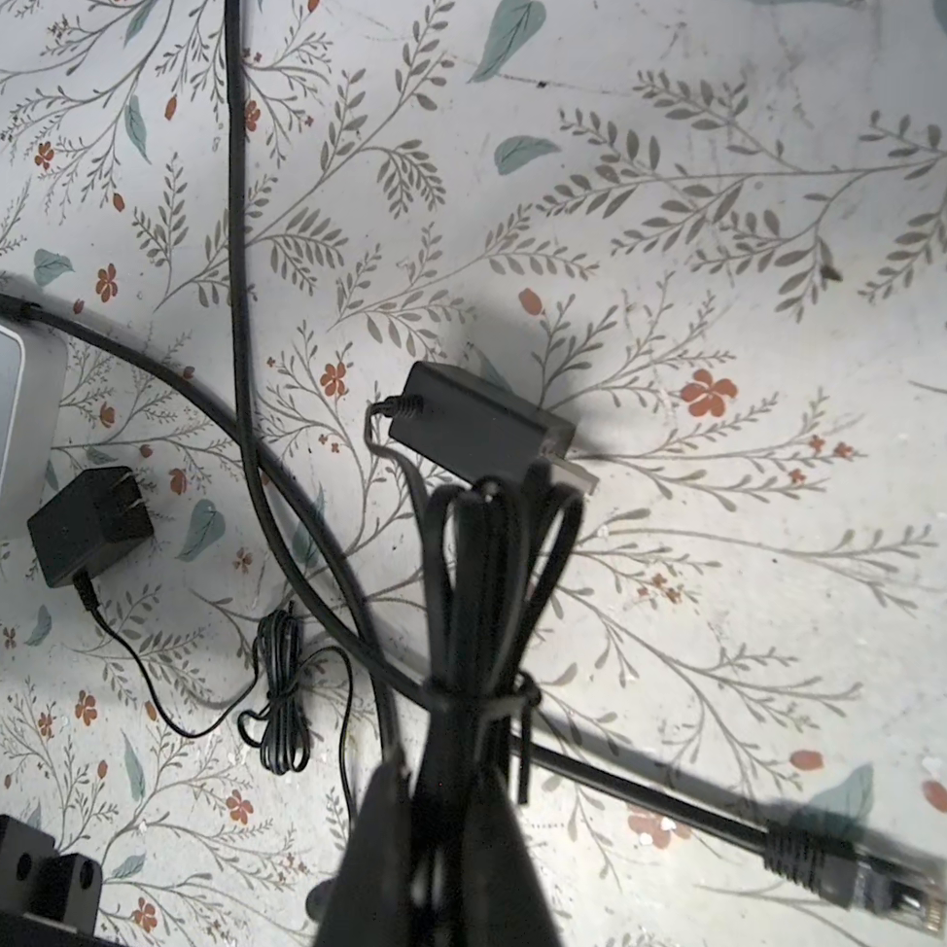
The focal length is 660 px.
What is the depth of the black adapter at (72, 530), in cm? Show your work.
Physical size ≈ 5.5 cm
Edges: (34, 546), (143, 501)
Apparent size = √((143 − 34)² + (546 − 501)²) = 118 px
Distance = focal length × physical size / apparent size = 660 × 5.5 / 118 = 30.8 cm
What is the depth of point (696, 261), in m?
0.200
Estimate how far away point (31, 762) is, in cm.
35.5
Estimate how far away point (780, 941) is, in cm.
19.3
